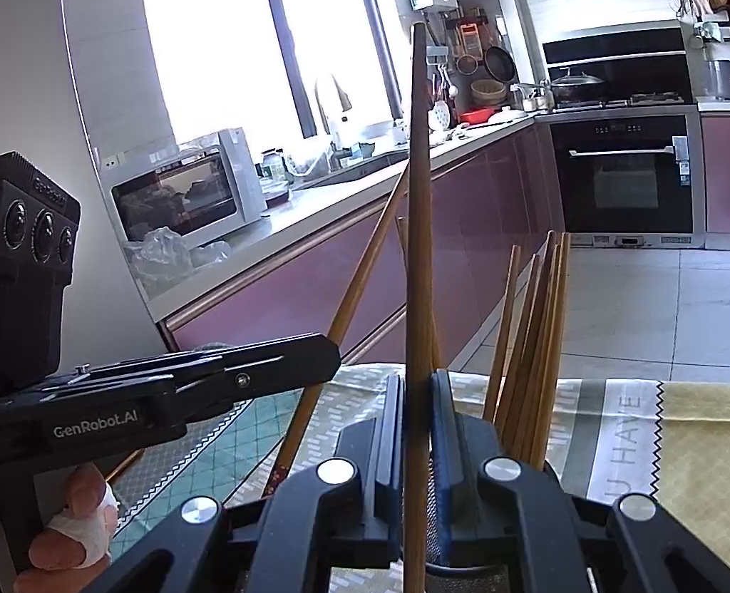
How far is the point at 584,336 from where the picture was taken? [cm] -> approximately 160 cm
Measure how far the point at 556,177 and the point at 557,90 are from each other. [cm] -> approximately 51 cm
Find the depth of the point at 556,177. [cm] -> approximately 221 cm
